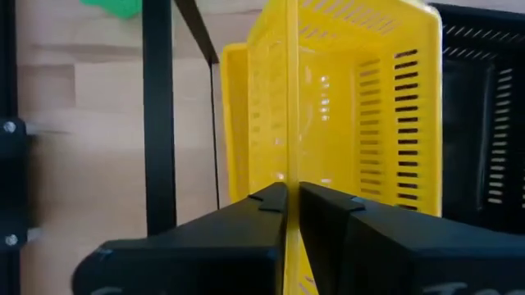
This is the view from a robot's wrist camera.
fingertip advance needed to reach the black basket at pixel (489, 87): 7.1 in
Vertical end effector aim correction toward the yellow basket at pixel (332, 73) (wrist cam): up
the yellow basket at pixel (332, 73) observed depth: 7.8 in
the black basket at pixel (489, 87) horizontal side vs hand: right
the black basket at pixel (489, 87) up/down offset (gripper frame): up 0.9 in
L/R of the yellow basket at pixel (332, 73) w.r.t. gripper: right
